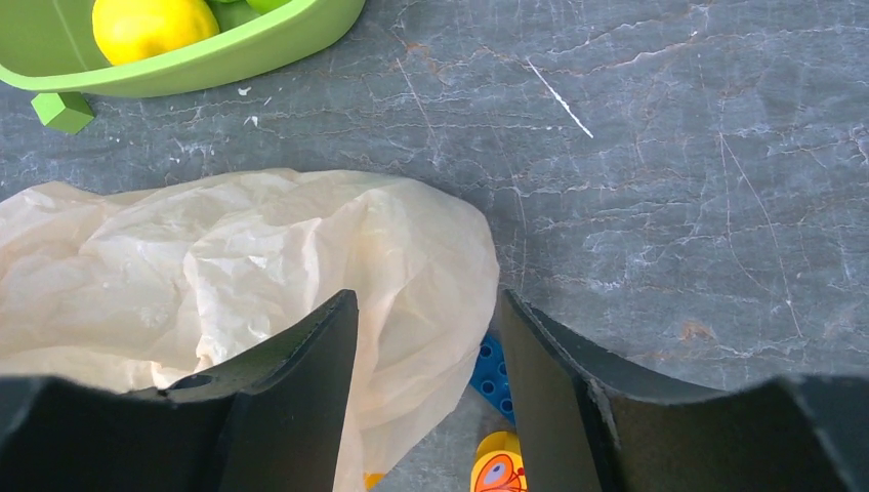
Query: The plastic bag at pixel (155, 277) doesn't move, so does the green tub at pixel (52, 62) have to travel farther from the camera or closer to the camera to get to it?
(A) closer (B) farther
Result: A
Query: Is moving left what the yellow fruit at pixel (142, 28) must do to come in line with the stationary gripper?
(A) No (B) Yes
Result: A
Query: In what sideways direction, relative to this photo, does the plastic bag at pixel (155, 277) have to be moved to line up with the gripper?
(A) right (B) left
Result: A
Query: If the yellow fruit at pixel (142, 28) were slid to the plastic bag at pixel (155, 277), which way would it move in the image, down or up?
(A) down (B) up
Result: A
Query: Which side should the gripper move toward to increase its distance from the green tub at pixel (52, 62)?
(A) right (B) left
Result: A
